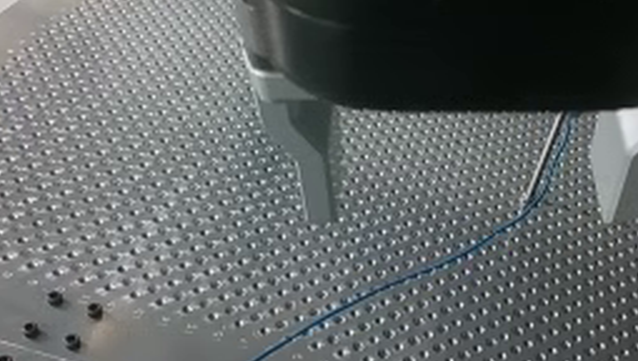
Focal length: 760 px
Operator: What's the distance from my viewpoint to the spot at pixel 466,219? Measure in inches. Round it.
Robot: About 28 inches.
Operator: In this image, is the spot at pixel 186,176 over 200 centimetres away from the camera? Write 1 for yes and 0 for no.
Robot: 0
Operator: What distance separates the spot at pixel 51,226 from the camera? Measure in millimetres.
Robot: I'd say 632 millimetres.
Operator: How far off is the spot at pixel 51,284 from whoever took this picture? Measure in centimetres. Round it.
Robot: It's roughly 59 centimetres from the lens.
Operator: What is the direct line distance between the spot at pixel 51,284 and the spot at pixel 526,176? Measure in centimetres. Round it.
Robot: It's about 45 centimetres.
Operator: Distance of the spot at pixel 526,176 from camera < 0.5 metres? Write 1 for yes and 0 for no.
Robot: 0
